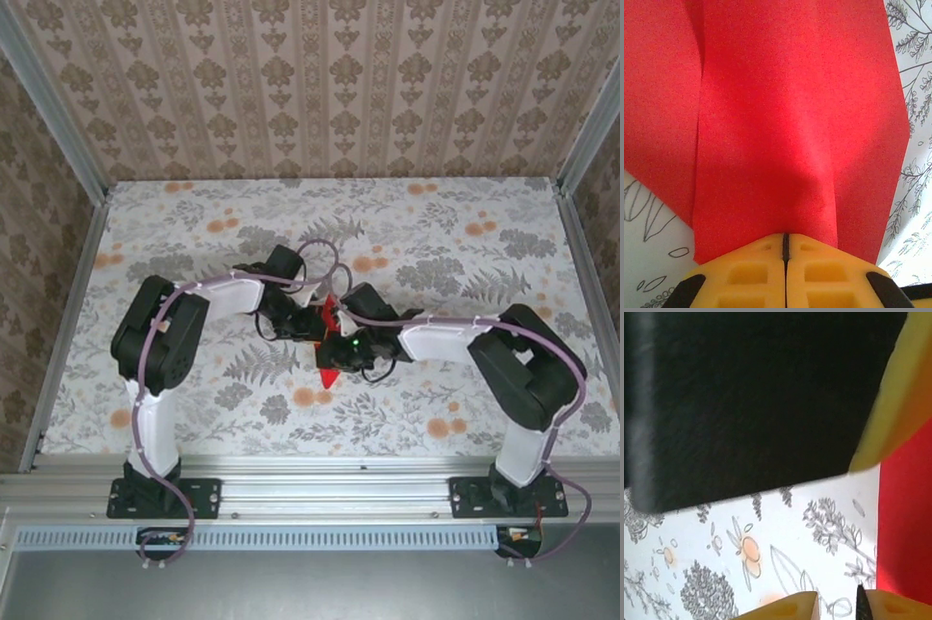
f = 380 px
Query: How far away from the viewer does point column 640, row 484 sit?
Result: Depth: 5.8 centimetres.
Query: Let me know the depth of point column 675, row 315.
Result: Its depth is about 4.3 centimetres.
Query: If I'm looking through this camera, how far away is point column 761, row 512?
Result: 14.6 centimetres, roughly.
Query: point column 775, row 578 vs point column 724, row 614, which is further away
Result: Point column 724, row 614 sits farther back.
